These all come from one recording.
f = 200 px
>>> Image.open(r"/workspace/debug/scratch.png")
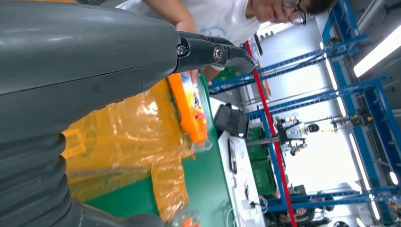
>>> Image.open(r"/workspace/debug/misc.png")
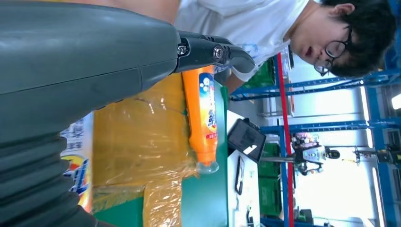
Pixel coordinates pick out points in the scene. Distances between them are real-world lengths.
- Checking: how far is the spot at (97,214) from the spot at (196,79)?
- Around 35.3cm.
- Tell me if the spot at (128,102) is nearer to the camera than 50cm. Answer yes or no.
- Yes.
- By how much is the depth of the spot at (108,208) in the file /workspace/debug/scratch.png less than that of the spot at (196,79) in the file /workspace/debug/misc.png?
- 20.3cm.
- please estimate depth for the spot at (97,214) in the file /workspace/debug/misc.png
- Around 30.1cm.
